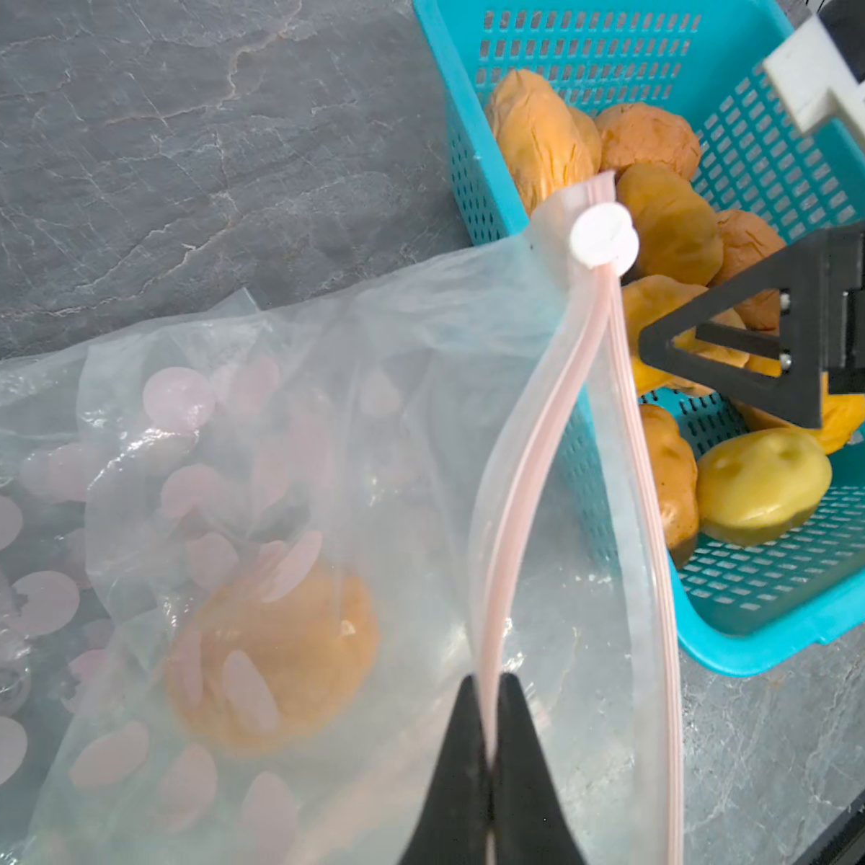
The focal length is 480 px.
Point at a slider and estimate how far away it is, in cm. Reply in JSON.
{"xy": [603, 236], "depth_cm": 12.4}
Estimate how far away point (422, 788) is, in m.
0.230
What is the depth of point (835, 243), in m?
0.166
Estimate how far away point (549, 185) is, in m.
0.225
